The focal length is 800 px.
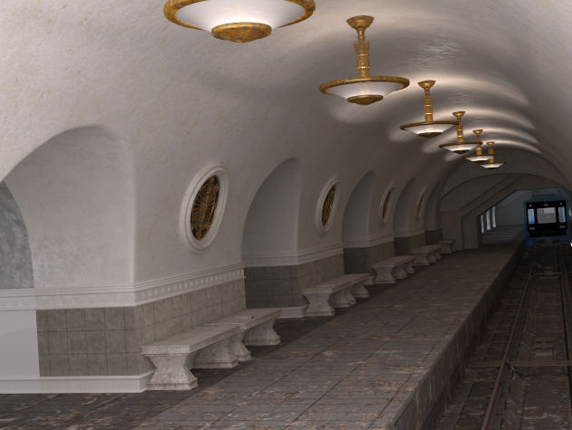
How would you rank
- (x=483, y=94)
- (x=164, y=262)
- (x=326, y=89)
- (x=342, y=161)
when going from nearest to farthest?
1. (x=326, y=89)
2. (x=164, y=262)
3. (x=483, y=94)
4. (x=342, y=161)

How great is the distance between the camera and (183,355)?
916cm

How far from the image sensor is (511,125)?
65.3ft

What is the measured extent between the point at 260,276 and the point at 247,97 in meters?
5.72

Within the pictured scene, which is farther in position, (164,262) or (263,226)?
(263,226)

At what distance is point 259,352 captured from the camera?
11.3 meters

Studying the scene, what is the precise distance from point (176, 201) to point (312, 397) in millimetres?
3157

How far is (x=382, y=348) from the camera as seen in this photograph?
35.6ft

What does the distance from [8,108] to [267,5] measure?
256 centimetres

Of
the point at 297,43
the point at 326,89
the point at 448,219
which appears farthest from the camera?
the point at 448,219

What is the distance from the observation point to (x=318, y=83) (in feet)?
37.2

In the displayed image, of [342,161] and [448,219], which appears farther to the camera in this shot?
[448,219]

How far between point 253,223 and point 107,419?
7.45m

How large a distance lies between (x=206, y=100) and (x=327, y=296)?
21.3ft

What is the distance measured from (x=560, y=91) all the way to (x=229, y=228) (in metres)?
5.12

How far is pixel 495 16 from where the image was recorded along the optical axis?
7.28 m

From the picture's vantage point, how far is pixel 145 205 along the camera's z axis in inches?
366

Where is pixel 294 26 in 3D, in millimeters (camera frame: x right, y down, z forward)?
(90, -2034, 8670)

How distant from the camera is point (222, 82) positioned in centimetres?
922

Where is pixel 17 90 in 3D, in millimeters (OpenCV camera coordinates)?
(-2106, -976, 6484)

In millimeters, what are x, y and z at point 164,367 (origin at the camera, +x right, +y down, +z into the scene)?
(-1376, 1744, 9309)

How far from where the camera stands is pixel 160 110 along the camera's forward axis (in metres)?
8.59

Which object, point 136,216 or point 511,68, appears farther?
point 511,68
